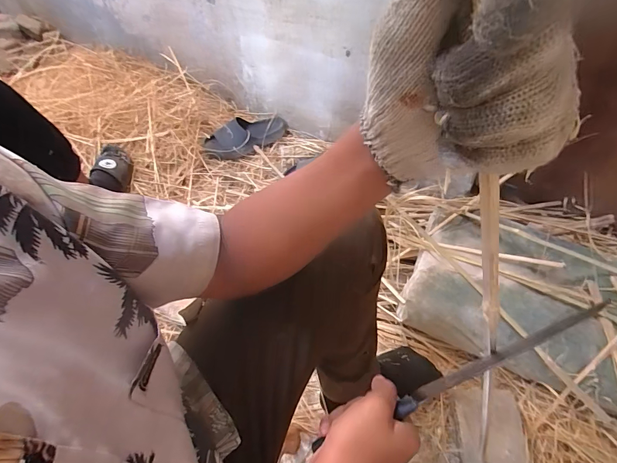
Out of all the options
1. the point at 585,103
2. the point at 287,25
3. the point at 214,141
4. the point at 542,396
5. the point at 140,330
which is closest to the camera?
the point at 140,330

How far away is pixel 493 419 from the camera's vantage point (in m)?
0.62

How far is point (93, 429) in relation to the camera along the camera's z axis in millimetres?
213

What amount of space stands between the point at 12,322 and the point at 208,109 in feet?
3.92

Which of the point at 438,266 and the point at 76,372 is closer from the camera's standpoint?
the point at 76,372

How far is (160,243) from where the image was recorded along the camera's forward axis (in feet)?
0.98

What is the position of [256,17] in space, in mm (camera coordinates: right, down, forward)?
(-144, -587, 965)

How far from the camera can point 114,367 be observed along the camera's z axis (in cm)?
25.1

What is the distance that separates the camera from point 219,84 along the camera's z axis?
124.4 cm

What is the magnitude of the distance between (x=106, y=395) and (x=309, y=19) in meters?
0.92

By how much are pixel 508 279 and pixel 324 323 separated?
488mm

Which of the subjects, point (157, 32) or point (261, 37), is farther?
point (157, 32)

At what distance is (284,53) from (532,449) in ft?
3.53

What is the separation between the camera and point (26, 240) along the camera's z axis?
229 millimetres

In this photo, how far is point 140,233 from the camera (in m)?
0.29

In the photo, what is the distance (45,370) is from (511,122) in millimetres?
270

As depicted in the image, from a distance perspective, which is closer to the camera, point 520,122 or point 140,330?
point 520,122

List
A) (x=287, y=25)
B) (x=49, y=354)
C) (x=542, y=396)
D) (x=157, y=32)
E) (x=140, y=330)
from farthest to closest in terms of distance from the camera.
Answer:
(x=157, y=32) > (x=287, y=25) > (x=542, y=396) > (x=140, y=330) > (x=49, y=354)

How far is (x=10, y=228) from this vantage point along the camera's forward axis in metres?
0.23

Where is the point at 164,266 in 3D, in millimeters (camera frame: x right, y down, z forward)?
(-123, 30, 301)

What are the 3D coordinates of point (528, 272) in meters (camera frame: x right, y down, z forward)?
(0.458, 0.086, 0.732)

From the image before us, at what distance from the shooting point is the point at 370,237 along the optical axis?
391mm

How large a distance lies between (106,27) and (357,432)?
5.659 ft
